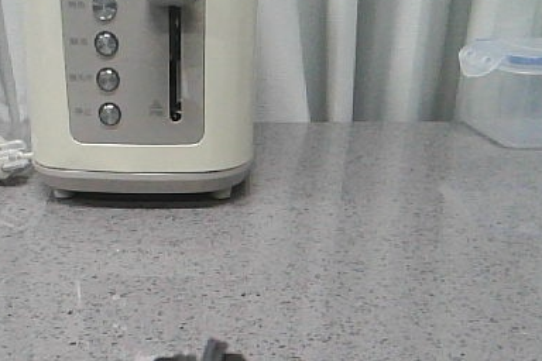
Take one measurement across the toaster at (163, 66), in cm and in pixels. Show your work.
Actual size ~ 13.7 cm
Edge pixels: (28, 66), (253, 66)
Size in pixels = 253 - 28 = 225 px
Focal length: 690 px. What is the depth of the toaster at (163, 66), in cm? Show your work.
Distance = focal length * actual size / size in pixels = 690 * 13.7 / 225 = 42.0 cm
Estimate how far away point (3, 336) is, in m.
0.304
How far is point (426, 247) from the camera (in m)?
0.393
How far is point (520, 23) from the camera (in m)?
0.669
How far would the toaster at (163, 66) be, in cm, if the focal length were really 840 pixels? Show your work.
Distance = focal length * actual size / size in pixels = 840 * 13.7 / 225 = 51.1 cm
